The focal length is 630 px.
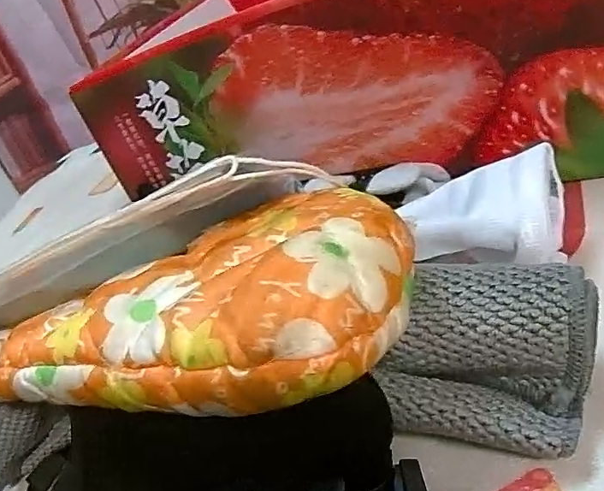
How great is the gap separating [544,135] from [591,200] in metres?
0.040

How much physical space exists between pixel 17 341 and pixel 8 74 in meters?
0.967

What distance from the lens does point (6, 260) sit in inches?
23.38

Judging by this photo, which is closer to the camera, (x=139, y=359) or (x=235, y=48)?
(x=139, y=359)

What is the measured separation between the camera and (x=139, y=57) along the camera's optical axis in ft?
1.139

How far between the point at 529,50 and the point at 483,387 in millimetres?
162

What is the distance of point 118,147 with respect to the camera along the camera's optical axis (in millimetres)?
394

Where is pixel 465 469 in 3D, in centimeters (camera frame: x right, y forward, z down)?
(5.5, 20.2, 7.5)

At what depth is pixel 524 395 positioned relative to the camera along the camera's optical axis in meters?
0.203

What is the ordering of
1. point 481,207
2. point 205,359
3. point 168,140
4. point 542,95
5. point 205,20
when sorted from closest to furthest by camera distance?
point 205,359 → point 481,207 → point 542,95 → point 168,140 → point 205,20

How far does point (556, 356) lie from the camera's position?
0.613ft

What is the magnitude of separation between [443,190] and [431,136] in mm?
56

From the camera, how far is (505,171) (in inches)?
10.13

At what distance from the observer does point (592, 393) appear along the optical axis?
0.204 m

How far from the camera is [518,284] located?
19.3 cm

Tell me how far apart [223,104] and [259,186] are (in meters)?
0.194

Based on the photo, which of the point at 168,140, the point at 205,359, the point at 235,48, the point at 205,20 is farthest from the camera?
the point at 205,20

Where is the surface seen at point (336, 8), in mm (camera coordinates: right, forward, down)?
(15, 296, -115)

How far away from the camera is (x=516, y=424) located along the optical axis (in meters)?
0.188

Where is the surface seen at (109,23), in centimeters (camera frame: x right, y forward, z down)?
(-29.0, 88.9, -33.4)

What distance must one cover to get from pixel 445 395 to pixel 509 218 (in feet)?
0.260

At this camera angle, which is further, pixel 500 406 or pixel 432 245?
pixel 432 245

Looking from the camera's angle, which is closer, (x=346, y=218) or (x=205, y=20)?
(x=346, y=218)
